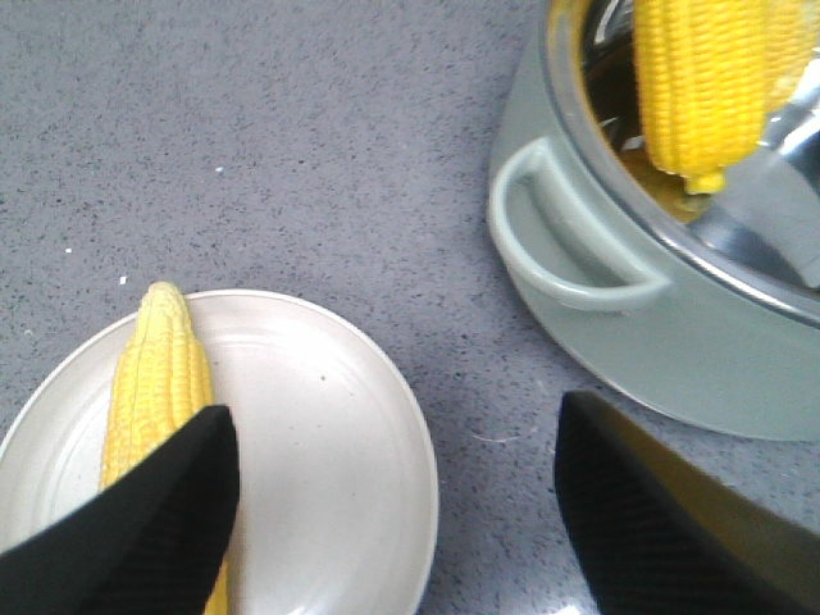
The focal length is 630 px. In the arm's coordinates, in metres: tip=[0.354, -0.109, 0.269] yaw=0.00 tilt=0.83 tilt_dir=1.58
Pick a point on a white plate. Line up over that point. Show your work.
White plate: pixel (337, 519)
Where the gripper would land: (388, 525)
Gap right in the picture: about -0.023 m
Gap up in the picture: about 0.003 m
Picture right, in the arm's axes = (cos(yaw), sin(yaw)) = (cos(0.00), sin(0.00)) = (1.000, 0.000)
Picture up, in the arm's axes = (-sin(yaw), cos(yaw)) = (0.000, 1.000)
Move = gap right * picture right + gap up * picture up = -0.023 * (1.000, 0.000) + 0.003 * (0.000, 1.000) = (-0.023, 0.003) m
Target = tip + move = (0.354, -0.109) + (-0.023, 0.003) = (0.331, -0.106) m
Distance to move = sqrt((-0.023)^2 + 0.003^2) = 0.023 m
Lined up before the move (within 0.02 m)? 0.023 >= 0.02, so no
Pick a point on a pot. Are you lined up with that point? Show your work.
Pot: pixel (684, 300)
Where the gripper would land: (388, 525)
Gap right in the picture: about 0.100 m
Gap up in the picture: about 0.064 m
Picture right, in the arm's axes = (cos(yaw), sin(yaw)) = (cos(0.00), sin(0.00)) = (1.000, 0.000)
Picture up, in the arm's axes = (-sin(yaw), cos(yaw)) = (0.000, 1.000)
Move = gap right * picture right + gap up * picture up = 0.100 * (1.000, 0.000) + 0.064 * (0.000, 1.000) = (0.100, 0.064) m
Target = tip + move = (0.354, -0.109) + (0.100, 0.064) = (0.454, -0.045) m
Distance to move = sqrt(0.100^2 + 0.064^2) = 0.119 m
Lined up (within 0.02 m)? 0.119 >= 0.02, so no
